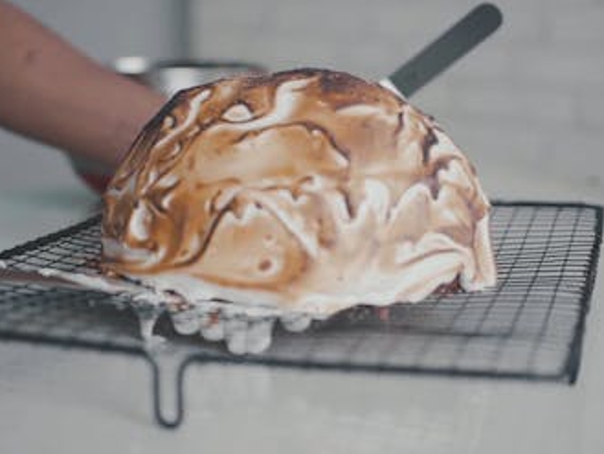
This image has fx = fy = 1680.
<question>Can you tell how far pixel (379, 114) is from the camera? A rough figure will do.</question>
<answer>35 inches.</answer>
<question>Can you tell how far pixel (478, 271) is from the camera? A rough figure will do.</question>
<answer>35 inches.</answer>
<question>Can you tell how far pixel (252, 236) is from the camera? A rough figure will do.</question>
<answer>33 inches.</answer>
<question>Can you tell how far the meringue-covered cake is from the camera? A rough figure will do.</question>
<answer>33 inches.</answer>
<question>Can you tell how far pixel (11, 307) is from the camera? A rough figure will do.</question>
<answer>34 inches.</answer>
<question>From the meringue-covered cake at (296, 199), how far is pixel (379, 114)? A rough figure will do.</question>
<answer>3 inches.</answer>
